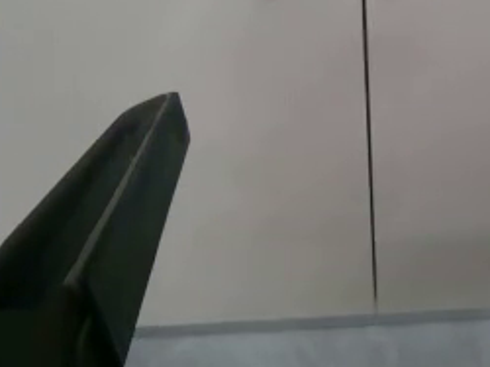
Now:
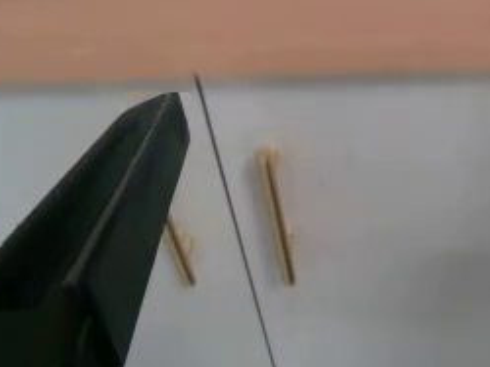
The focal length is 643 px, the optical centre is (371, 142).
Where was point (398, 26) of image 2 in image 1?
out of view
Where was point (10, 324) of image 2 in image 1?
on the gripper
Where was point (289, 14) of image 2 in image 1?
out of view
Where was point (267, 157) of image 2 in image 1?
out of view
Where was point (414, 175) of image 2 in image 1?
out of view
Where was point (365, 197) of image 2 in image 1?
out of view
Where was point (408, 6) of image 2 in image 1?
out of view
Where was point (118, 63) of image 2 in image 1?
out of view
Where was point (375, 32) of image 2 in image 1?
out of view
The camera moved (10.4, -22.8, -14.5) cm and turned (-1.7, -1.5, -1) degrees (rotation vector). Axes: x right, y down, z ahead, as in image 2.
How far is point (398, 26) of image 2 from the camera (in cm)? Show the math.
In image 1: out of view, so can't triangulate
Depth by eye ≈ 36.2 cm
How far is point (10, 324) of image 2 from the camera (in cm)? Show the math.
In image 1: it moves with the camera, so can't triangulate
Depth by eye ≈ 8.0 cm
